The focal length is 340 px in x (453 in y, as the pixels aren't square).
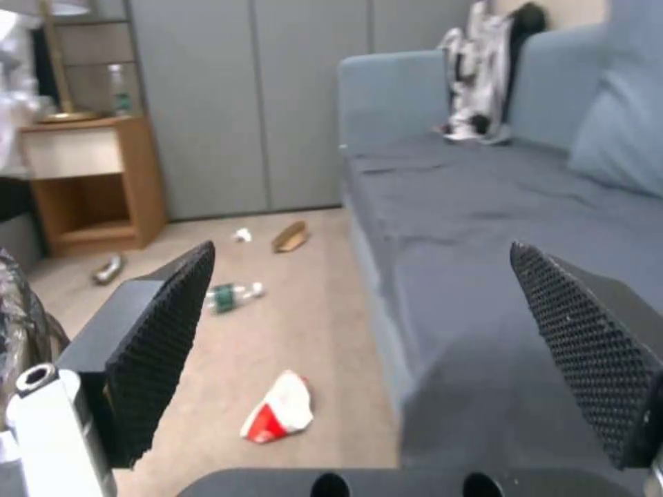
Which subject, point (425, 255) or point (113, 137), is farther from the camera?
point (113, 137)

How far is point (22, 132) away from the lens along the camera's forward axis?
127.4 centimetres

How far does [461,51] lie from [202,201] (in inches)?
51.69

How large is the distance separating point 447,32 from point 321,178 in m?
0.783

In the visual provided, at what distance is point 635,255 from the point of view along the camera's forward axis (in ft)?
1.646

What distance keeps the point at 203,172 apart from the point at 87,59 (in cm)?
58.8

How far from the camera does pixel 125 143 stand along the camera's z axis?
137.5 cm

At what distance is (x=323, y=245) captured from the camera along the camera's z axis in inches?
54.58

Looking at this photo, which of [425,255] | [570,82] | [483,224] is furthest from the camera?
[570,82]

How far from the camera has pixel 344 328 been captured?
93.4 cm

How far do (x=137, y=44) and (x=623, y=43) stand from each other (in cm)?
171.7

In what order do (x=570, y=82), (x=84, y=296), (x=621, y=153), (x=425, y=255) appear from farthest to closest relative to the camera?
(x=84, y=296) → (x=570, y=82) → (x=621, y=153) → (x=425, y=255)

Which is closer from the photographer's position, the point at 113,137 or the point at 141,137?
the point at 113,137

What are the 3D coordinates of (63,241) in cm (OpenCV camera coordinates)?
(-114.1, -2.9, 142.8)

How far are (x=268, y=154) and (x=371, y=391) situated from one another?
116.5 centimetres

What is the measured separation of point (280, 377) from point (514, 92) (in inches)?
42.14

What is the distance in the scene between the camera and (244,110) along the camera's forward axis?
1.606 metres

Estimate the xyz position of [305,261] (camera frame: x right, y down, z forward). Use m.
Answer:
(-0.103, 0.034, 1.278)

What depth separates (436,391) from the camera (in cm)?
38.3

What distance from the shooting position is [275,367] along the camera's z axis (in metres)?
0.820

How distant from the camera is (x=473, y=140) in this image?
1.250 metres

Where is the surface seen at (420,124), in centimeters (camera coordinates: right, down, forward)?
(39.3, -42.1, 151.0)

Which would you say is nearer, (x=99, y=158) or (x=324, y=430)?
(x=324, y=430)
